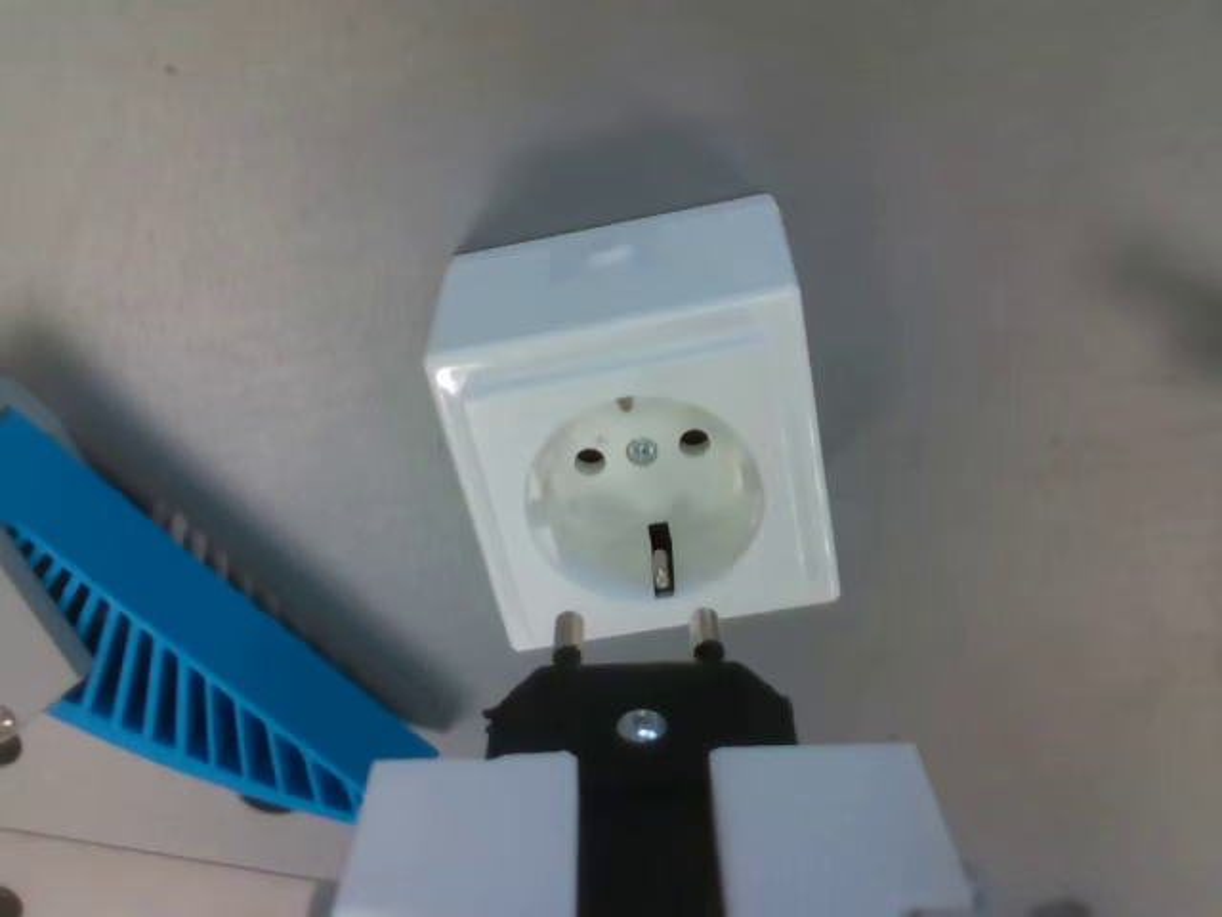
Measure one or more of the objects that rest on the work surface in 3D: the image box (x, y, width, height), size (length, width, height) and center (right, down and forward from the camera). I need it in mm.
1. white power socket: [426, 197, 412, 453]; [59, 59, 51]; [5, -8, 212] mm

